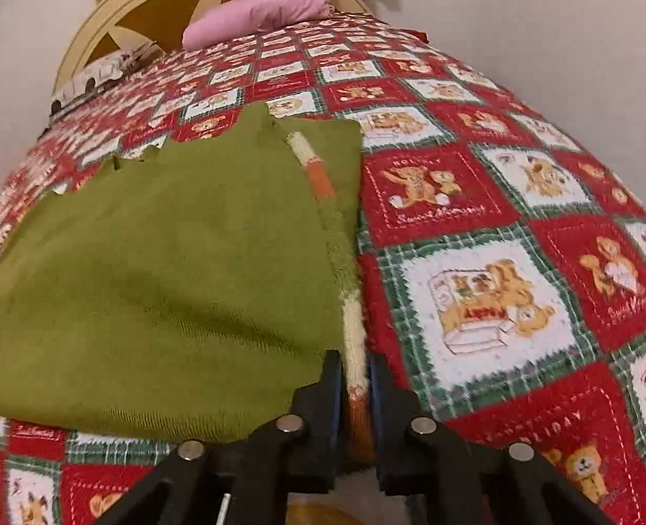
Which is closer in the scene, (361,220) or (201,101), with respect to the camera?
(361,220)

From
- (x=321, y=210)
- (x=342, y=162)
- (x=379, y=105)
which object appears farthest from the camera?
(x=379, y=105)

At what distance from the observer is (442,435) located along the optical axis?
6.5 centimetres

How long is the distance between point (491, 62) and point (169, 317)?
1.898 m

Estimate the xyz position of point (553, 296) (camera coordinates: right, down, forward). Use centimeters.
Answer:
(11.2, 1.5, 12.5)

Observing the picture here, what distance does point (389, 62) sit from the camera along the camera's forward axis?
1.289 feet

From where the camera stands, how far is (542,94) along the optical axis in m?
1.033

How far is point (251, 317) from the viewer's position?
12.9cm

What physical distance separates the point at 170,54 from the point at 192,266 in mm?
1536

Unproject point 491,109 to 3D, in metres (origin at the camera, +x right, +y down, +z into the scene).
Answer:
(0.180, -0.171, 0.284)

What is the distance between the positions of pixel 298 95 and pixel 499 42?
156.0cm

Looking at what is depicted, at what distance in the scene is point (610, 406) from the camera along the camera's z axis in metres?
0.080

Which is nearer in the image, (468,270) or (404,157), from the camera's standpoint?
(468,270)

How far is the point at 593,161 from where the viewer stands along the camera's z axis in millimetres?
233

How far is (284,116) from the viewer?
0.283 m

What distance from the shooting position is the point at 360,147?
8.87 inches

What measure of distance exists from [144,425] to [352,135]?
0.233 metres

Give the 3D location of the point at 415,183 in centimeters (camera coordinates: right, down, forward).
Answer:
(6.0, -5.2, 19.9)

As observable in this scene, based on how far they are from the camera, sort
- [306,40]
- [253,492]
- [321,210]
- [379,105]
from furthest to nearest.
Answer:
[306,40]
[379,105]
[321,210]
[253,492]

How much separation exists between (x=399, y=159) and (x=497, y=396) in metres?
0.175

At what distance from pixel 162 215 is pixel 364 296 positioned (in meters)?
0.140

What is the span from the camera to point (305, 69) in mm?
427

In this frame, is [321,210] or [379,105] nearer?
[321,210]
